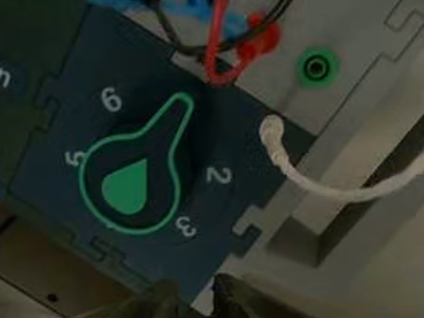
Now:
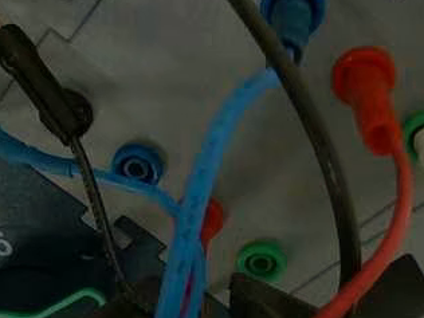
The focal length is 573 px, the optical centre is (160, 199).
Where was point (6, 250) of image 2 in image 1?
[116, 105]
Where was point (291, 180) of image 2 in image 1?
out of view
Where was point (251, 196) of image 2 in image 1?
[298, 5]
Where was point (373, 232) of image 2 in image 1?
[404, 17]
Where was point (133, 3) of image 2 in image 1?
out of view
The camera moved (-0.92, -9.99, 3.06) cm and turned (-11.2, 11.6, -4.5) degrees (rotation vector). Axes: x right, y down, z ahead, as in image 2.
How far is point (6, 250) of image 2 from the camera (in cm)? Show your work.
Match in image 1: (116, 105)
Lens distortion: small
With the camera's turn undone = (116, 105) rotated by (11.2, -11.6, 4.5) degrees = (3, -30)
Parallax in y = -30 − 250 = -280 px
Pixels from centre = -30 − 199 = -229 px
Depth = (focal length × move down − pixels from centre × move ahead) ÷ parallax = (573 × (-9.99) − (-229) × 3.06) ÷ (-280) = (-5724.27 − (-700.74)) ÷ (-280) = -5023.53 ÷ (-280) = 17.9 cm
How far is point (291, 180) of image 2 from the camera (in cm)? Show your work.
Match in image 1: out of view, so can't triangulate
Estimated depth ≈ 14.8 cm
